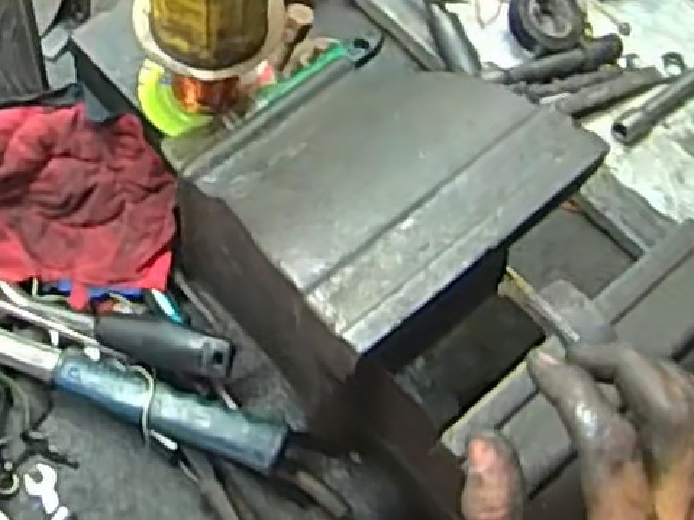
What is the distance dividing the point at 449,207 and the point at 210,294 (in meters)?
0.257

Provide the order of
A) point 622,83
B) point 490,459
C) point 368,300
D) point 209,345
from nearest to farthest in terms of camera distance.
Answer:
point 490,459 → point 368,300 → point 209,345 → point 622,83

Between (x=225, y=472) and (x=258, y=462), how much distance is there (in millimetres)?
60

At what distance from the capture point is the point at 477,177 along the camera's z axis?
58.2cm

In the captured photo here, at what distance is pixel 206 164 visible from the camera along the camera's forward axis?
26.02 inches

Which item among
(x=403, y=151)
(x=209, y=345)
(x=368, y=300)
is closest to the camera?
(x=368, y=300)

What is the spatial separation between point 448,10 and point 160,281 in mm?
375

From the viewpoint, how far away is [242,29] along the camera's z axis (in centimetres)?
62.3

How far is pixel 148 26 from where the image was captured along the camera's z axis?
0.644 m

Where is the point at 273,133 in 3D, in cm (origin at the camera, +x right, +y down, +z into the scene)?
(-5.0, -8.3, 66.7)

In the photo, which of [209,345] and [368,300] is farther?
[209,345]

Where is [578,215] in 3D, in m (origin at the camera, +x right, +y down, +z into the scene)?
(0.199, -0.038, 0.896)

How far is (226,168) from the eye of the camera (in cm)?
65.5

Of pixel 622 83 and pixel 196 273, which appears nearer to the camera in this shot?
pixel 196 273

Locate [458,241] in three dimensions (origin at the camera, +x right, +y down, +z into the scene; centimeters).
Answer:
(6.0, -1.0, 55.9)

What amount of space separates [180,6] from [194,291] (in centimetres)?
24.0

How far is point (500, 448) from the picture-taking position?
0.398m

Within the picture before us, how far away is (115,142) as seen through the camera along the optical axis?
0.729 m

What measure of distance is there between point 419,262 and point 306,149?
127 mm

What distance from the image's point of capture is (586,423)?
38.7 centimetres

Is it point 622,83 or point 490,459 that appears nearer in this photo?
point 490,459

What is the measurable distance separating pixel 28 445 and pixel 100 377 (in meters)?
0.081

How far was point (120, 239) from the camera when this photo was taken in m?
0.750
